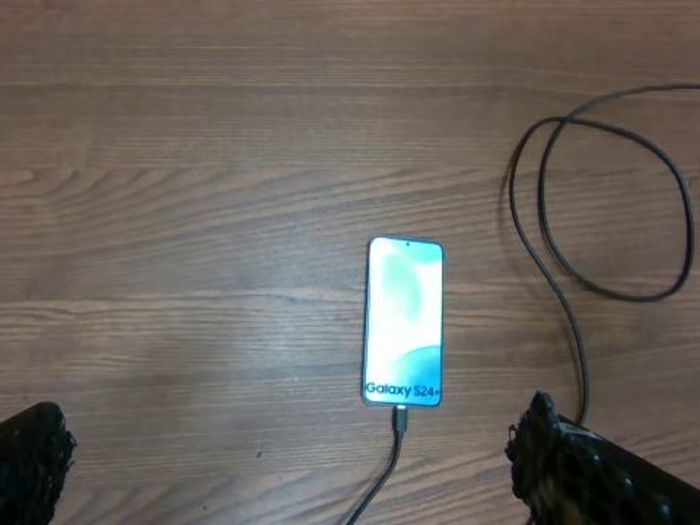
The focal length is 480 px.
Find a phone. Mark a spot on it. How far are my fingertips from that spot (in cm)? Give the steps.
Where the fingertips would meet: pixel (295, 431), depth ≈ 9.5 cm
Phone: pixel (404, 337), depth ≈ 44.9 cm
Ahead = object depth - fingertip depth = 44.9 - 9.5 = 35.4 cm
Right of the fingertips ≈ 10.0 cm
Down from the fingertips ≈ 3.6 cm
Straight-line distance = sqrt(ahead^2 + right^2 + down^2) = sqrt(35.4^2 + 10.0^2 + 3.6^2) = 37.0 cm
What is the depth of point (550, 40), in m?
0.557
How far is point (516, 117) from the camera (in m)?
0.527
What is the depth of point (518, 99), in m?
0.532
